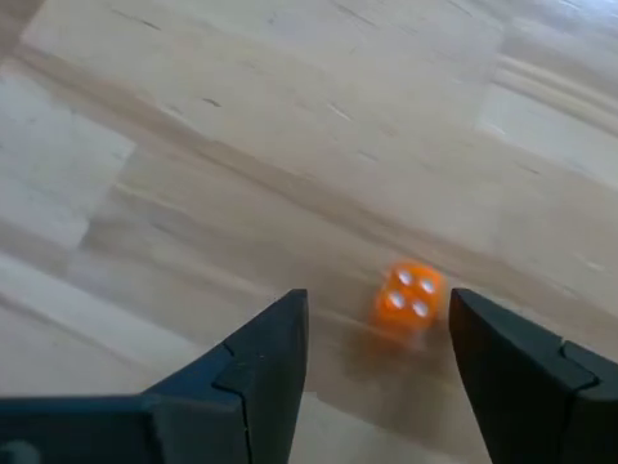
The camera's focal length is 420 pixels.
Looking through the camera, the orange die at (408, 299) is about 4.3in away.
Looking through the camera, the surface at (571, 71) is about 5.0in away.
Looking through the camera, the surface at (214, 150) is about 5.1in away.
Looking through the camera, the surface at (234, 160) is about 5.1in away.
